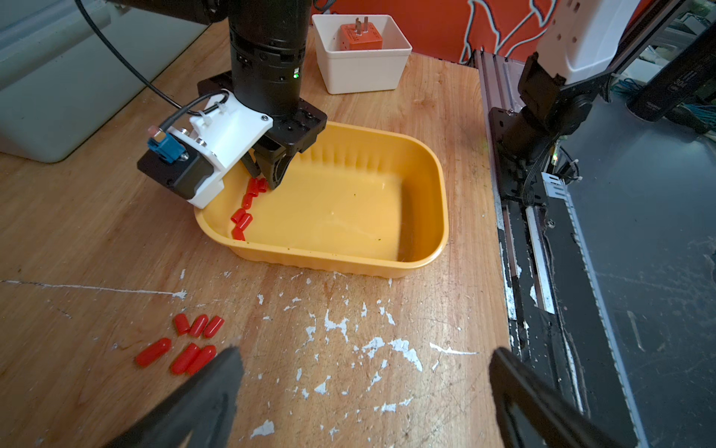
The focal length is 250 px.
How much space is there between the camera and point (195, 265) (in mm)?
264

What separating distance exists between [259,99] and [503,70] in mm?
592

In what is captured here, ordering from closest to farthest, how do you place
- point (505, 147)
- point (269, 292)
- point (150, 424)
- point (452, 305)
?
point (150, 424) → point (269, 292) → point (452, 305) → point (505, 147)

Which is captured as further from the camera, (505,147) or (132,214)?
(505,147)

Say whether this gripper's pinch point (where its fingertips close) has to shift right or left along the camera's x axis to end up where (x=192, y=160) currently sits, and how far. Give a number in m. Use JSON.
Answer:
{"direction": "left", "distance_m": 0.117}

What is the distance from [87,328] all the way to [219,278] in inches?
4.32

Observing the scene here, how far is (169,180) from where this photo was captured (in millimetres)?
168

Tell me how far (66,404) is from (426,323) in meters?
0.311

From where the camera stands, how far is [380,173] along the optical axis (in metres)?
0.351

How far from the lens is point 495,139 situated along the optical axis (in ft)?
1.420

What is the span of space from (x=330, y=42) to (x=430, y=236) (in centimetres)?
38.6

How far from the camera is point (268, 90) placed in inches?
7.91

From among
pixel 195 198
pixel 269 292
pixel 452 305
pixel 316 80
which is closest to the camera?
pixel 195 198

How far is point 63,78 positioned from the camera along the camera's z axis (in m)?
0.273

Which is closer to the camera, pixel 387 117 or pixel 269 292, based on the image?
pixel 269 292

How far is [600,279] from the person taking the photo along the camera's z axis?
32.3 centimetres

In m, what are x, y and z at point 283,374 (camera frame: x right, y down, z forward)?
(-0.071, 0.134, 0.227)

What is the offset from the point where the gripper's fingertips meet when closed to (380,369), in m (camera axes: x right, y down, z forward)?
(0.018, 0.086, 0.145)

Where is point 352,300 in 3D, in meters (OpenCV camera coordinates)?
(-0.010, 0.084, 0.268)

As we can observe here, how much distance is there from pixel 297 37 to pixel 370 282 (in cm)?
22.3

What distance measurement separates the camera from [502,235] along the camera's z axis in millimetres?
340

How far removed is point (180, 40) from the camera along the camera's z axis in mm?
415

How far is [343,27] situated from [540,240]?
1.469 feet

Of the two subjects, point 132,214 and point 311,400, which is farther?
point 132,214

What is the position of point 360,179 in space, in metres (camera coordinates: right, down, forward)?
(-0.002, -0.049, 0.350)

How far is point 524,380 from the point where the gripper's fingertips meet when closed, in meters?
0.053

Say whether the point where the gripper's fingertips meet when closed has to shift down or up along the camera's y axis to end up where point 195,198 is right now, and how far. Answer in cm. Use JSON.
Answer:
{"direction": "up", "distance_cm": 6.3}
